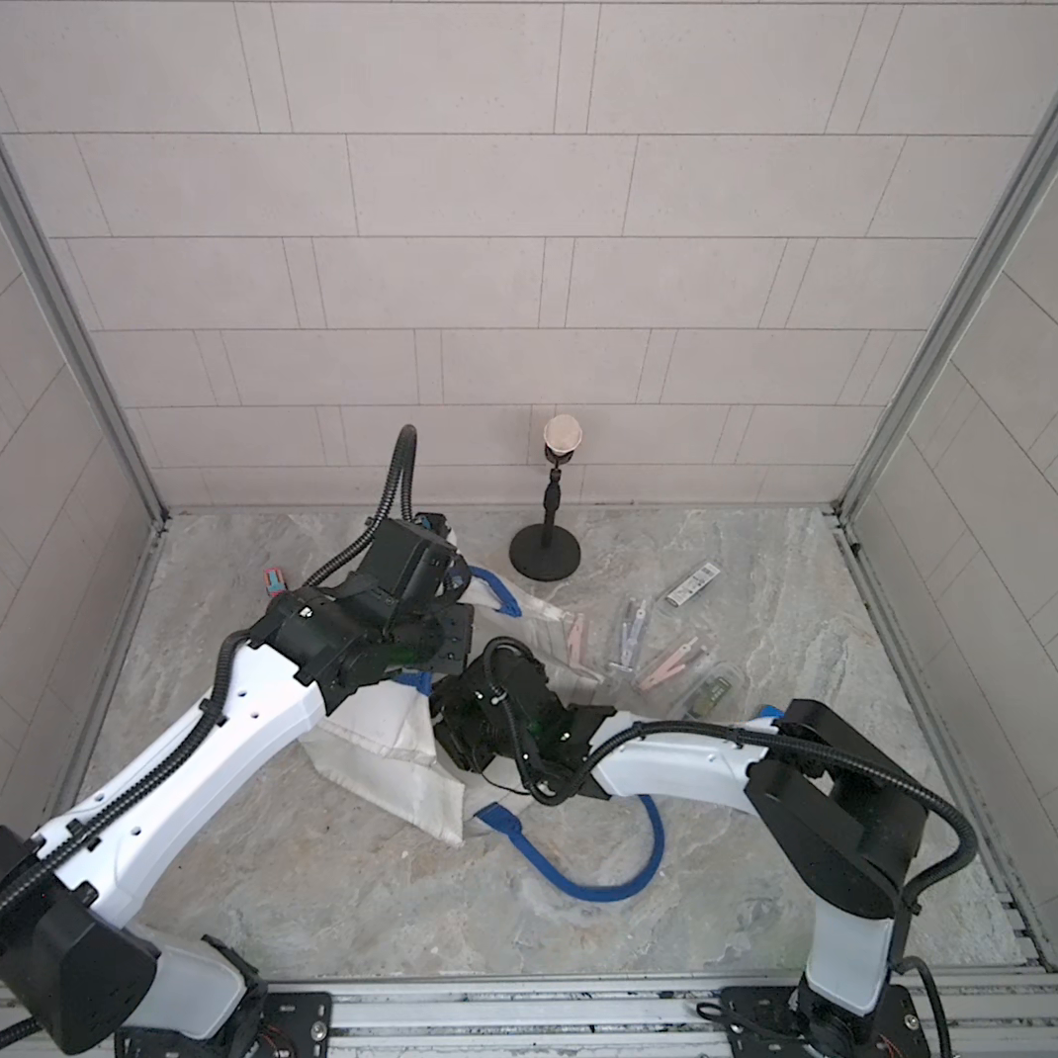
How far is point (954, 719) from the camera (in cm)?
102.4
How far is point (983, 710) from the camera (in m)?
0.937
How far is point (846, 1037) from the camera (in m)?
0.639
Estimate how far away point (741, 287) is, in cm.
96.7
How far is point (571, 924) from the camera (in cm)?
81.7
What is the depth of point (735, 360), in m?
1.056
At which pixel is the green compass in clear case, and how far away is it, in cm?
(711, 696), 98.1 cm
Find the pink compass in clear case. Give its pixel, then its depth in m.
(665, 669), 1.016 m
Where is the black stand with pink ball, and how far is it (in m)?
(548, 550), 1.152 m
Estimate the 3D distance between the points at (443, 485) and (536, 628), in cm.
44.0
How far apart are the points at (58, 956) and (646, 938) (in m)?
0.628
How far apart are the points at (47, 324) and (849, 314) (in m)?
1.076
